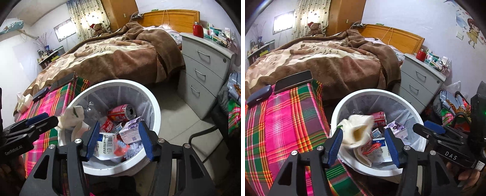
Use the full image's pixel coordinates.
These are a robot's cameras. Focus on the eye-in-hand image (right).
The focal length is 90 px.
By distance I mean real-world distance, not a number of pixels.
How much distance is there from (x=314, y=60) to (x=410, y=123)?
0.577 meters

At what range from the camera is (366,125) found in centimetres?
16.8

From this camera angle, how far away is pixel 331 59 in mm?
505

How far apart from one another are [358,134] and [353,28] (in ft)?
6.378

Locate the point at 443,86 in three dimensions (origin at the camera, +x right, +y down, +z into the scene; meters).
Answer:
(0.660, -0.161, 0.563)

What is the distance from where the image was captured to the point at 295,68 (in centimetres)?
36.7

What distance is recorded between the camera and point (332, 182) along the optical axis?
10.8 centimetres

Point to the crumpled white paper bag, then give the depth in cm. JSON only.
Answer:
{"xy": [357, 129], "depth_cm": 16.4}

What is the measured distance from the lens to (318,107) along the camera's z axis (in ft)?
0.733

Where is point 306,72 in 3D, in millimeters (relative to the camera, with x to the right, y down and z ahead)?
(-220, -124, 284)

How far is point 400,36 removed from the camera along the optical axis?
0.881 metres

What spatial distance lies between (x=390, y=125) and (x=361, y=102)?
118 mm

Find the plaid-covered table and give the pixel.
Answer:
[282, 120]

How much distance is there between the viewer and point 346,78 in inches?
21.07

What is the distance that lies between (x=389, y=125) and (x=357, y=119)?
149mm

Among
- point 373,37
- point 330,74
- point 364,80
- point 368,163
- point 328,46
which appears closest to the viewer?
point 368,163

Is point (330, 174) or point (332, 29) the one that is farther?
point (332, 29)

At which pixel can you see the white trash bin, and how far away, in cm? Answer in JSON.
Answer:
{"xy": [411, 110], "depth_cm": 26.0}

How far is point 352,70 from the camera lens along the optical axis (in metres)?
0.556

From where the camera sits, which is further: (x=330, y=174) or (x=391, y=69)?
(x=391, y=69)
